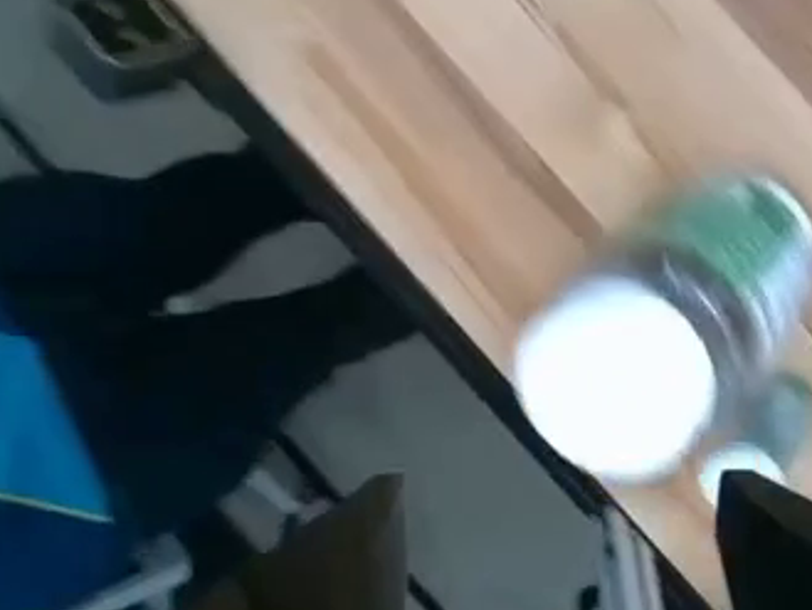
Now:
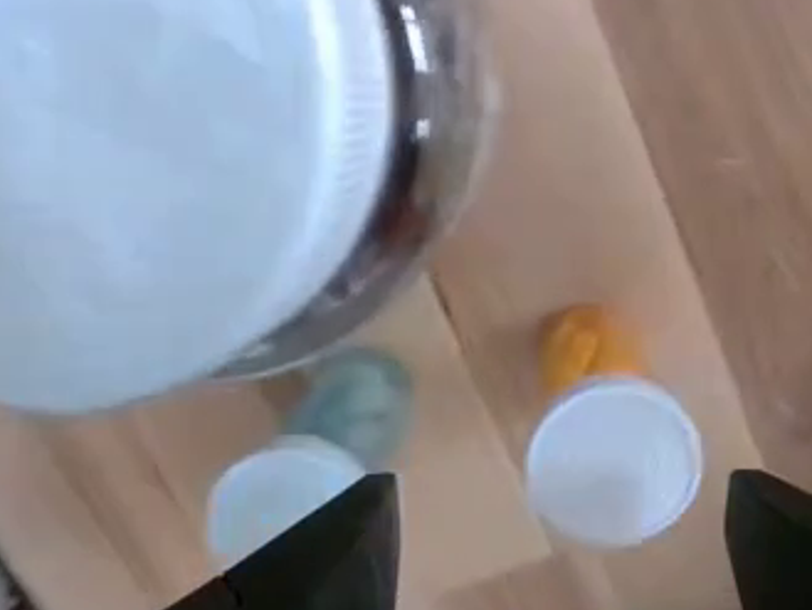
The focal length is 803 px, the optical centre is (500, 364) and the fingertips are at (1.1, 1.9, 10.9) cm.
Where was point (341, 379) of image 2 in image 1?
[768, 396]
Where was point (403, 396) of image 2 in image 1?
[809, 399]
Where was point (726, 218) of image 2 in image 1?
out of view
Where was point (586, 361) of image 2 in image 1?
out of view
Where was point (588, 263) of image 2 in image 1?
out of view
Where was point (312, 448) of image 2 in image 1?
[743, 447]
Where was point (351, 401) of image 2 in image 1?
[774, 409]
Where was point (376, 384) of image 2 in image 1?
[788, 395]
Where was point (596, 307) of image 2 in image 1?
out of view
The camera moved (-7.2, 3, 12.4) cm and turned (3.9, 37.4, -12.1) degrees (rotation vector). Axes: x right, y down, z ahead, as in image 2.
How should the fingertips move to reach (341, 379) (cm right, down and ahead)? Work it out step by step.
Same point in image 1: (768, 396)
Lens distortion: small
Without the rotation = (768, 396) rotated by (-3.9, -37.4, 12.1) degrees = (209, 452)
Shift in x = 209 - 341 = -132 px
Pixels from centre = 209 - 500 = -291 px
Depth = (focal length * move right - pixels from centre * move ahead) / shift = (803 * (-7.2) - (-291) * 12.4) / (-132) = (-5781.6 - (-3608.4)) / (-132) = -2173.2 / (-132) = 16.5 cm
Right of the camera = (x - centre x) * depth / focal length = (341 - 500) * 16.5 / 803 = -3.3 cm
Down from the camera = (y - centre y) * depth / focal length = (379 - 364) * 16.5 / 803 = 0.3 cm
From the fingertips = (right, down, depth) - fingertips = (-3.3, 0.3, 16.5) - (1.1, 1.9, 10.9) = (-4.4, -1.6, 5.6) cm
Between the fingers? no
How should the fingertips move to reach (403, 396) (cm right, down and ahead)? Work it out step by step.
Same point in image 1: (809, 399)
Lens distortion: small
Without the rotation = (809, 399) rotated by (-3.9, -37.4, 12.1) degrees = (248, 461)
Shift in x = 248 - 403 = -155 px
Pixels from centre = 248 - 500 = -252 px
Depth = (focal length * move right - pixels from centre * move ahead) / shift = (803 * (-7.2) - (-252) * 12.4) / (-155) = (-5781.6 - (-3124.8)) / (-155) = -2656.8 / (-155) = 17.1 cm
Right of the camera = (x - centre x) * depth / focal length = (403 - 500) * 17.1 / 803 = -2.1 cm
Down from the camera = (y - centre y) * depth / focal length = (396 - 364) * 17.1 / 803 = 0.7 cm
From the fingertips = (right, down, depth) - fingertips = (-2.1, 0.7, 17.1) - (1.1, 1.9, 10.9) = (-3.2, -1.2, 6.2) cm
Between the fingers? no
